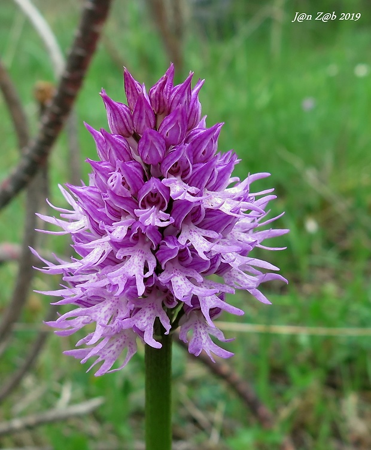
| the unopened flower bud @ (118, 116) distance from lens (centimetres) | 17 |
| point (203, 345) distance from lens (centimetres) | 16 |
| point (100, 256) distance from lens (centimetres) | 16 |
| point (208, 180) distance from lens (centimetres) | 17 |
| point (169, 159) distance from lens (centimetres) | 16 |
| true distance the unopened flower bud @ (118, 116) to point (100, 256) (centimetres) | 3 |
